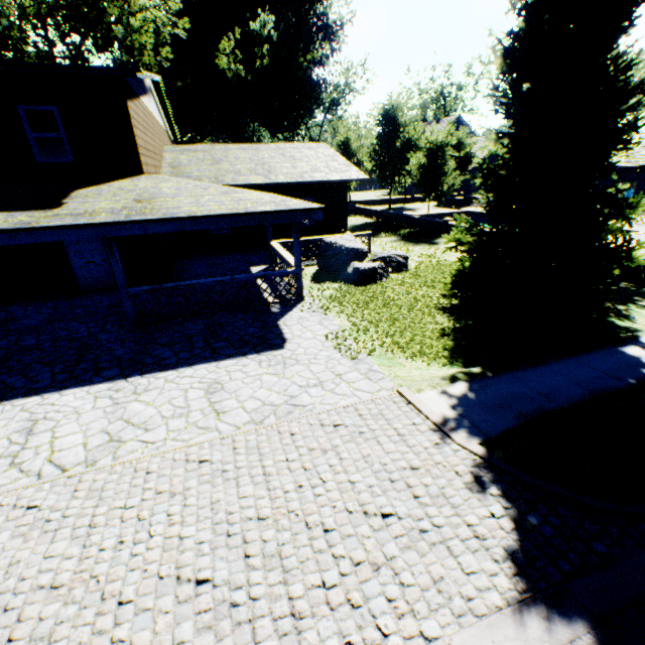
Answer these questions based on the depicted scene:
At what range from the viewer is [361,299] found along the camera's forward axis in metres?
10.4

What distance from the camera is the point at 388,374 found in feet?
21.9

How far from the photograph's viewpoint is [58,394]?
21.1 ft

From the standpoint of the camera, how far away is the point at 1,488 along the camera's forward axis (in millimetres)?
4496

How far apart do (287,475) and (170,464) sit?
178 cm

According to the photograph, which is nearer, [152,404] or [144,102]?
[152,404]

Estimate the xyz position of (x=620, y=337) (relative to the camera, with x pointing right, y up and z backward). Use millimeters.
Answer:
(6958, -341, -7535)

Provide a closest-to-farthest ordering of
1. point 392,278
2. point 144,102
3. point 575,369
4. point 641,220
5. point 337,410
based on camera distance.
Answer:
point 337,410, point 575,369, point 392,278, point 144,102, point 641,220

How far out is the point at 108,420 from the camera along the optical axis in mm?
5688

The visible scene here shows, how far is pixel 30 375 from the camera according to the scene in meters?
7.13

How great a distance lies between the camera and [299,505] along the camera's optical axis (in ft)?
13.2

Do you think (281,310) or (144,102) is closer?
(281,310)

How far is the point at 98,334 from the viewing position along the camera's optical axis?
29.3 feet

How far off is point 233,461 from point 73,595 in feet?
6.71

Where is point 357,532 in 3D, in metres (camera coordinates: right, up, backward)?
(0.40, -2.42, -3.71)

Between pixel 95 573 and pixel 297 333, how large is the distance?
5.94 metres

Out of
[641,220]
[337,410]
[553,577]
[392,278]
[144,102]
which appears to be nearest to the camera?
[553,577]

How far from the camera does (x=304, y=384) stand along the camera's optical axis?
6.46m

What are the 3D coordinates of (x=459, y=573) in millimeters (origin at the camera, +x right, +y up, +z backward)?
(1400, -2578, -3307)

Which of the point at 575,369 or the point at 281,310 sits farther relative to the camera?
the point at 281,310

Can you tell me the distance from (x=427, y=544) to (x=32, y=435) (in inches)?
249

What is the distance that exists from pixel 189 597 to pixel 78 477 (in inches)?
105

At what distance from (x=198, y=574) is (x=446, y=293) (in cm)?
983
